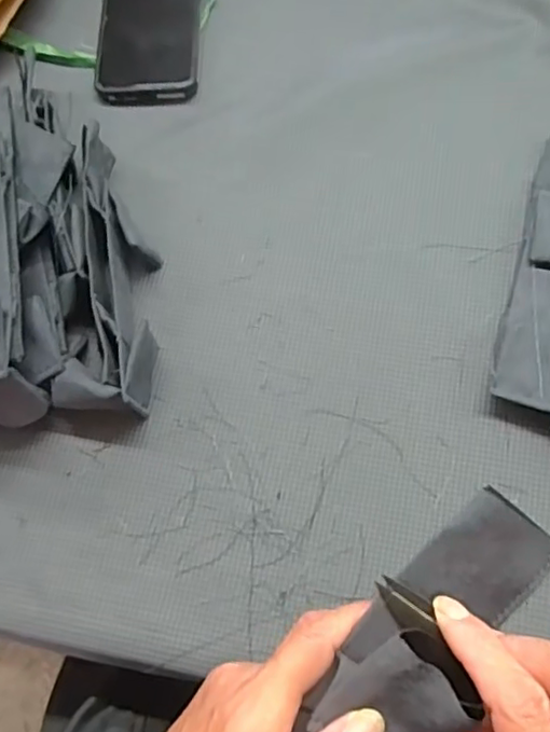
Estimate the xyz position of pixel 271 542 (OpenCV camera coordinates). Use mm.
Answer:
(-2, 104, 378)

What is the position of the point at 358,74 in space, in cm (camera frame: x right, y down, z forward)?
(6.4, -22.2, 47.8)

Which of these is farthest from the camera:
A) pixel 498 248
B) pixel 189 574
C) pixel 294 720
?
pixel 498 248

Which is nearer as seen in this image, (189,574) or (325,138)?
(189,574)

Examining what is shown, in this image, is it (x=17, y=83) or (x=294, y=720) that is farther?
(x=17, y=83)

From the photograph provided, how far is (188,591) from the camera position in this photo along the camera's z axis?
14.72 inches

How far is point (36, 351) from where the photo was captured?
37.8 centimetres

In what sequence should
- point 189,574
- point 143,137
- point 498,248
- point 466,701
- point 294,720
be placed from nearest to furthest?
point 466,701, point 294,720, point 189,574, point 498,248, point 143,137

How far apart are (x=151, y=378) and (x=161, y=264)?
0.267 ft

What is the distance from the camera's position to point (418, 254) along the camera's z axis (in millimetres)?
426

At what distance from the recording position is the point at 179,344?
0.413m

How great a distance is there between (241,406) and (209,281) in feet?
0.298

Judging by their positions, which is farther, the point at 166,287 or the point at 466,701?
the point at 166,287

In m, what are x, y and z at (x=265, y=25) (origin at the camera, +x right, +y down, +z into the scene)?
(-0.007, -0.269, 0.492)

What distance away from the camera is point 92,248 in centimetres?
39.1

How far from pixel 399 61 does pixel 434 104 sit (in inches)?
1.92

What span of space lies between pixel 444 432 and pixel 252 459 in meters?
0.119

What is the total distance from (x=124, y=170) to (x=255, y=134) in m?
0.099

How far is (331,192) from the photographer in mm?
444

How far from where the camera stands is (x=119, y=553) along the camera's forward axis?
1.250ft

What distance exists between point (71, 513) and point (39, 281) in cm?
14.5

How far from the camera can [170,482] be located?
15.39 inches

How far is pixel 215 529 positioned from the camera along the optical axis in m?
0.383
